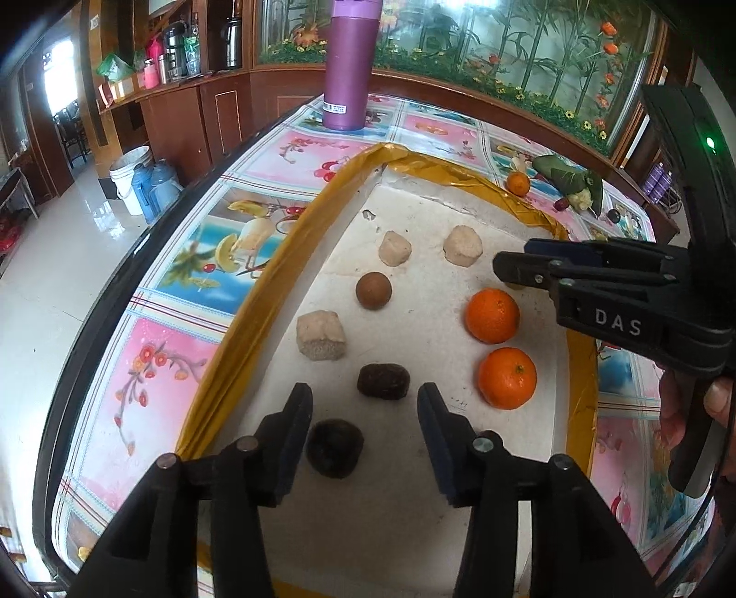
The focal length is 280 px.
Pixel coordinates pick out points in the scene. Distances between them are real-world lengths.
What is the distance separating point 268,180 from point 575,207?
0.42 m

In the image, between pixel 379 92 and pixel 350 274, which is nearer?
pixel 350 274

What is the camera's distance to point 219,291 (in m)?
0.17

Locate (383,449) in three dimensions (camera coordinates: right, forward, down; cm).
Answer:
(1.0, 13.1, 6.6)

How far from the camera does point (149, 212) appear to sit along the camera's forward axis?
1132 millimetres

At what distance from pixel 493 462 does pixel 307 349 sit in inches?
4.00

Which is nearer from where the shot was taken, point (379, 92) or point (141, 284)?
point (141, 284)

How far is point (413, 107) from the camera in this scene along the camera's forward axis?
39.4 centimetres

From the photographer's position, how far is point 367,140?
31.7cm

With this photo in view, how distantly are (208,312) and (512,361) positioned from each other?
0.594 ft

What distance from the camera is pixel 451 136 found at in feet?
1.20

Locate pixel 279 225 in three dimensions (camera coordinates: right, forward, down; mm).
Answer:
(-67, 210, -73)

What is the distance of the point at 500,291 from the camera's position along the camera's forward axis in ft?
0.52

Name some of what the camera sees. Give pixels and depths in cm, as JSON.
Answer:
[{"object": "yellow-taped white tray", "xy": [294, 258], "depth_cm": 14.2}]

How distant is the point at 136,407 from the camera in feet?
0.40

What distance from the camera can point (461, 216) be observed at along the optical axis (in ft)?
0.77

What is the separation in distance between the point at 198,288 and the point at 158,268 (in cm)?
4.6
